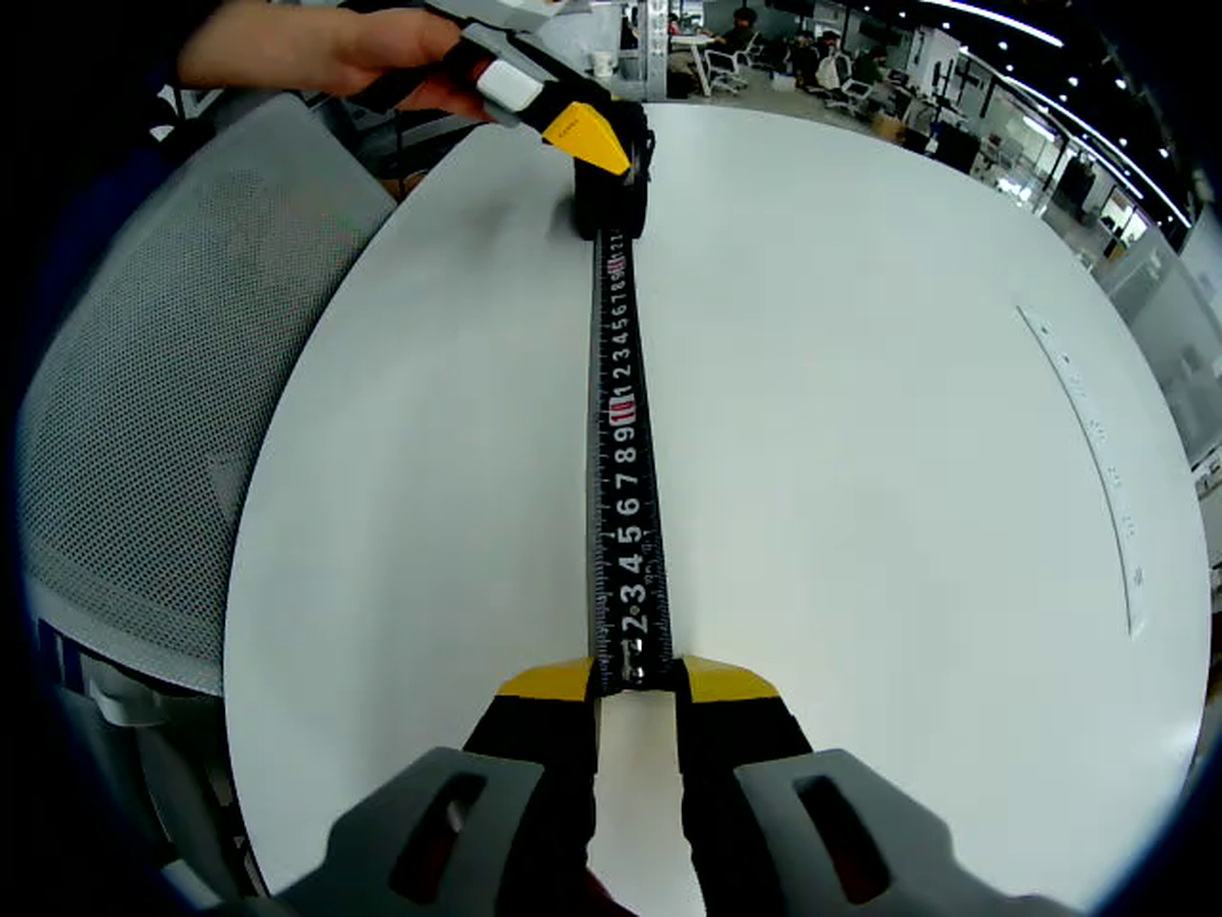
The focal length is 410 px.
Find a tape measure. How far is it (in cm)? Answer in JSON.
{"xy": [631, 631], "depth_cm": 11.7}
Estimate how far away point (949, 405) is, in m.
0.17
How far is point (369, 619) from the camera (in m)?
0.13
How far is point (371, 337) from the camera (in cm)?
20.3
